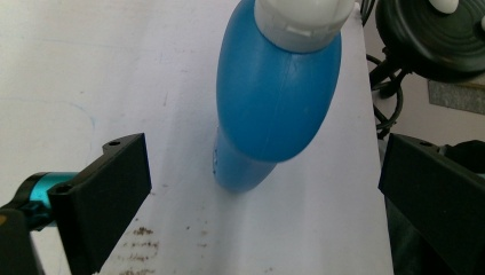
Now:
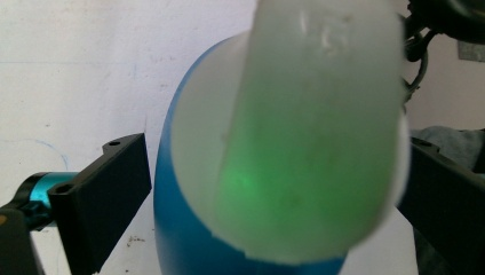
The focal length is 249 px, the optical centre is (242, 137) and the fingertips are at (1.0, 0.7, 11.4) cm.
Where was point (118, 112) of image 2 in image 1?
[143, 88]
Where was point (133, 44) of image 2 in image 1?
[161, 37]
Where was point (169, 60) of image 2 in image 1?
[190, 52]
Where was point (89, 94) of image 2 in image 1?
[121, 71]
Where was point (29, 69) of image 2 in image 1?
[72, 47]
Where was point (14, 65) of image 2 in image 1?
[60, 43]
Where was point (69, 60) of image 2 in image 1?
[107, 44]
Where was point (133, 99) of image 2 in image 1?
[157, 78]
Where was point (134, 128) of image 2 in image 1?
[155, 102]
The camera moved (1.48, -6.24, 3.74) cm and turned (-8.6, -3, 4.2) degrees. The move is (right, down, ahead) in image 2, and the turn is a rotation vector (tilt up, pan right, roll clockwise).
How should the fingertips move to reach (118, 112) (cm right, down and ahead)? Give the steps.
Same point in image 1: (143, 88)
Lens distortion: small
With the camera's turn undone = (143, 88) rotated by (8.6, 3, -4.2) degrees = (150, 56)
Disparity in y = 56 - 112 = -56 px
Pixels from centre = 56 - 137 = -81 px
Depth = (focal length · move down - pixels from centre · move ahead) / disparity = (249 · (-6.24) - (-81) · 3.74) / (-56) = (-1553.76 - (-302.94)) / (-56) = -1250.82 / (-56) = 22.3 cm
Right of the camera = (x - centre x) · depth / focal length = (118 - 242) · 22.3 / 249 = -11.1 cm
Down from the camera = (y - centre y) · depth / focal length = (112 - 137) · 22.3 / 249 = -2.2 cm
Offset = (right, down, depth) - fingertips = (-11.1, -2.2, 22.3) - (1.0, 0.7, 11.4) = (-12.1, -2.9, 10.9) cm
If I closed now, would that point be between the fingertips? no
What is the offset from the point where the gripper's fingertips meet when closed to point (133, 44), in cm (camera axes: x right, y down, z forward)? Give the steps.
Same point in image 1: (161, 37)
Lens distortion: small
With the camera's turn undone = (161, 37) rotated by (8.6, 3, -4.2) degrees = (161, -1)
Disparity in y = -1 - 44 = -45 px
Pixels from centre = -1 - 137 = -138 px
Depth = (focal length · move down - pixels from centre · move ahead) / disparity = (249 · (-6.24) - (-138) · 3.74) / (-45) = (-1553.76 - (-516.12)) / (-45) = -1037.64 / (-45) = 23.1 cm
Right of the camera = (x - centre x) · depth / focal length = (133 - 242) · 23.1 / 249 = -10.1 cm
Down from the camera = (y - centre y) · depth / focal length = (44 - 137) · 23.1 / 249 = -8.6 cm
Offset = (right, down, depth) - fingertips = (-10.1, -8.6, 23.1) - (1.0, 0.7, 11.4) = (-11.1, -9.3, 11.7) cm
If I closed now, would that point be between the fingertips? no
